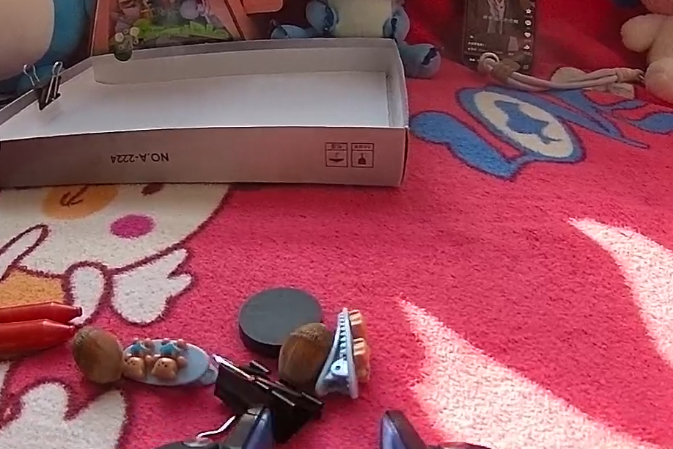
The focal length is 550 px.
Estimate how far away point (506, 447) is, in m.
0.17
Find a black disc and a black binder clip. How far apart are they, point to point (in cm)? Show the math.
Black disc: at (270, 315), depth ~ 21.7 cm
Black binder clip: at (245, 388), depth ~ 17.8 cm
Gap in the image plane ~ 2.3 cm
Depth gap = 21.7 - 17.8 = 3.9 cm
Total distance = sqrt(gap in the image plane**2 + depth gap**2) = sqrt(2.3**2 + 3.9**2) = 4.5 cm
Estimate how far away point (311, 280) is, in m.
0.24
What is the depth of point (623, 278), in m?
0.24
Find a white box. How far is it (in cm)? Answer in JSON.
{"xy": [286, 109], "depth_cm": 40.3}
